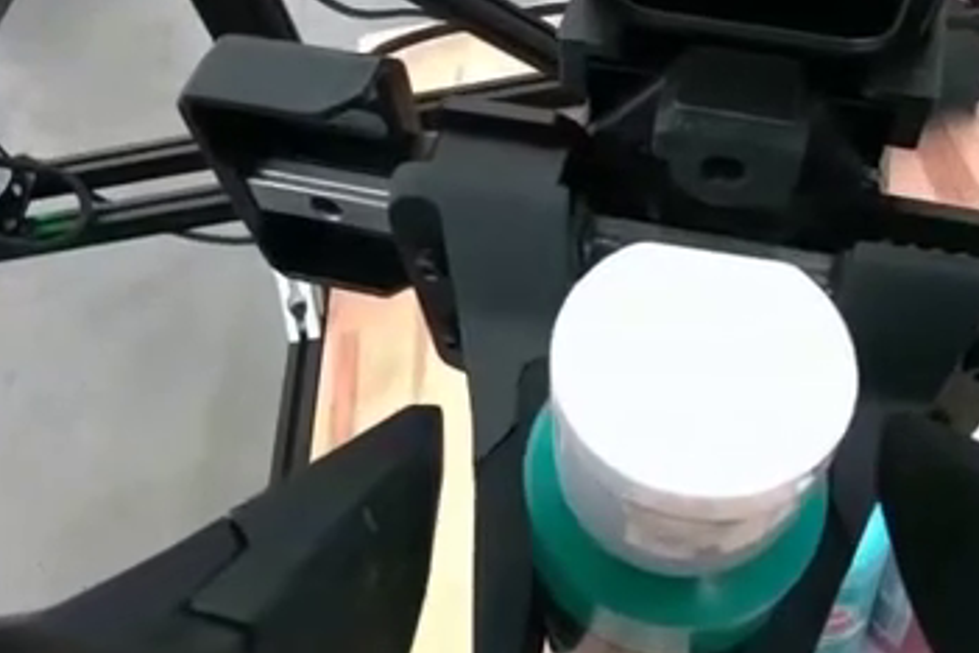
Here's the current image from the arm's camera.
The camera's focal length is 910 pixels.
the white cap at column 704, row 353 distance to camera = 0.08 m
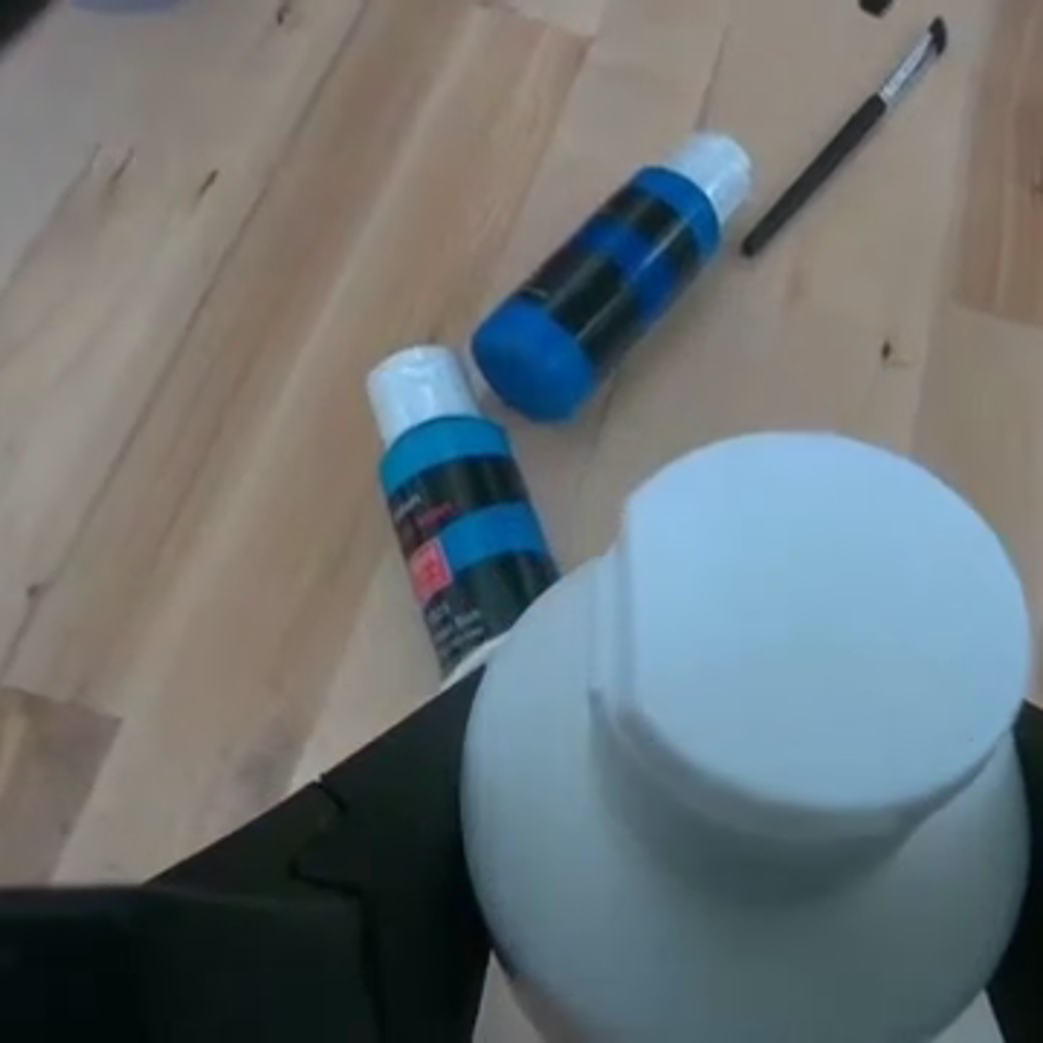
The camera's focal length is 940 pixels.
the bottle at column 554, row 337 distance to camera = 0.23 m
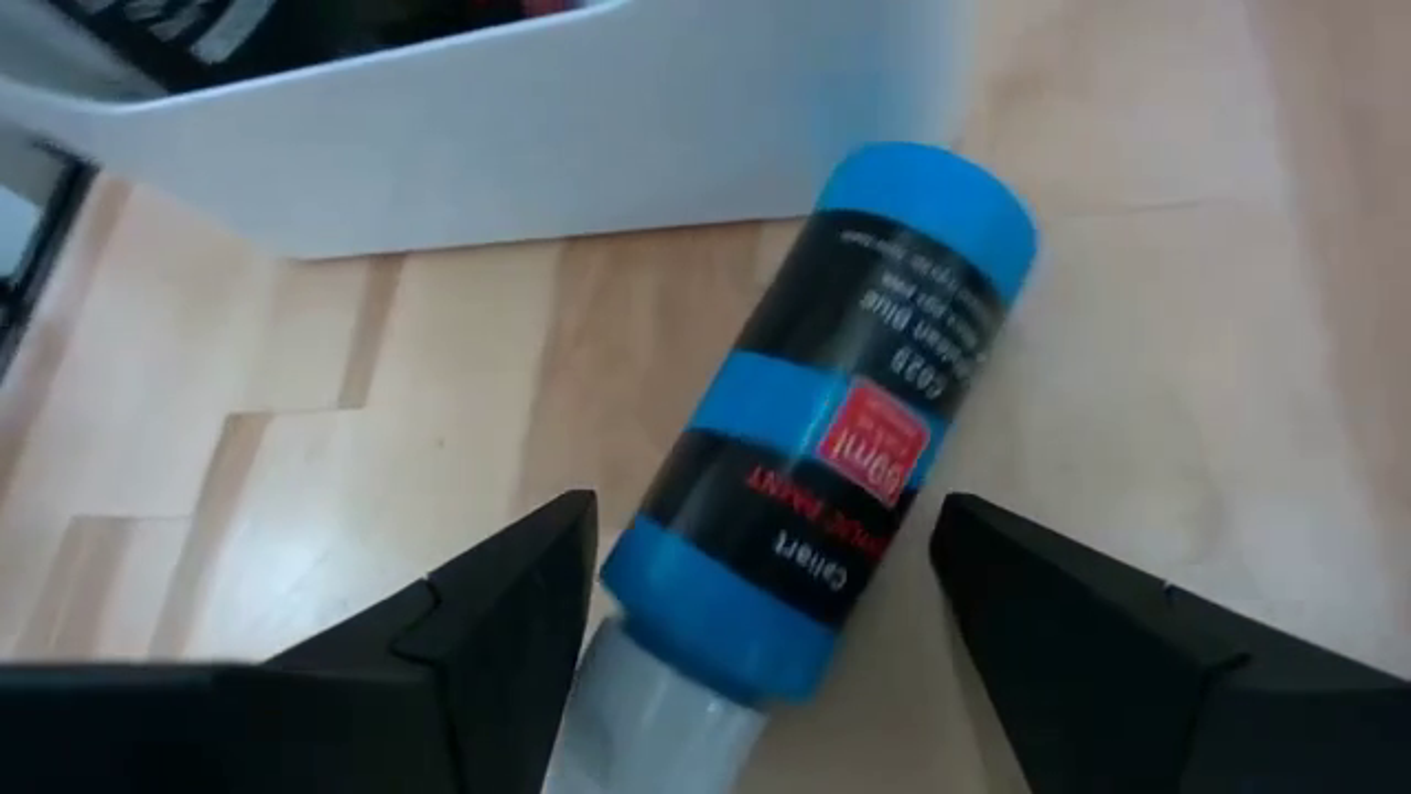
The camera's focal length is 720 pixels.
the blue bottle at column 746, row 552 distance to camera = 0.09 m
